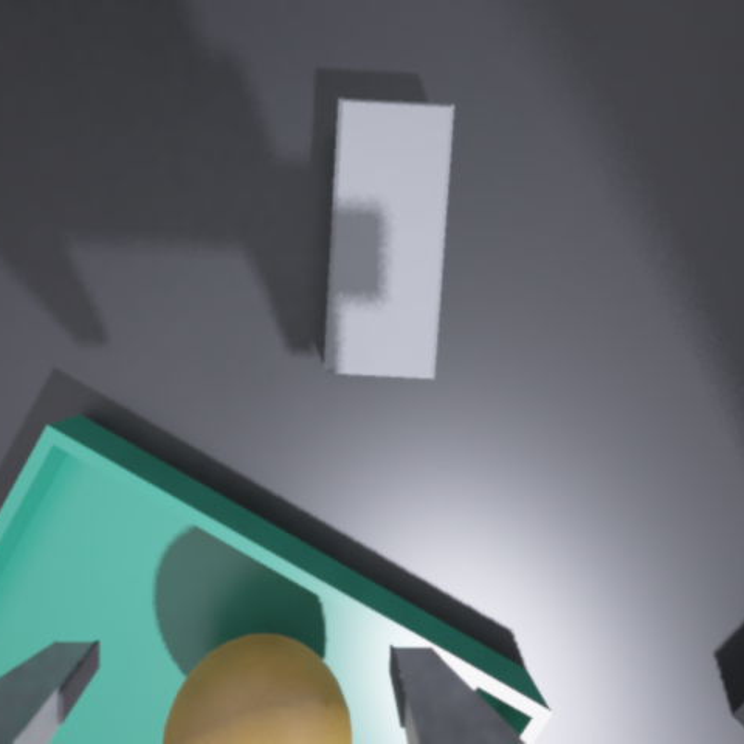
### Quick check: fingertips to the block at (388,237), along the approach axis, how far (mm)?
about 48 millimeters

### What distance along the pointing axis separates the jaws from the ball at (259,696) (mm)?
about 29 millimeters

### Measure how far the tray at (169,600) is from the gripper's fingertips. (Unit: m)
about 0.081 meters

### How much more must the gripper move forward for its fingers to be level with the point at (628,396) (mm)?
about 68 millimeters

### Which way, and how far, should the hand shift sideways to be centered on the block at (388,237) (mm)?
right by 33 millimeters

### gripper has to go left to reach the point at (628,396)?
no

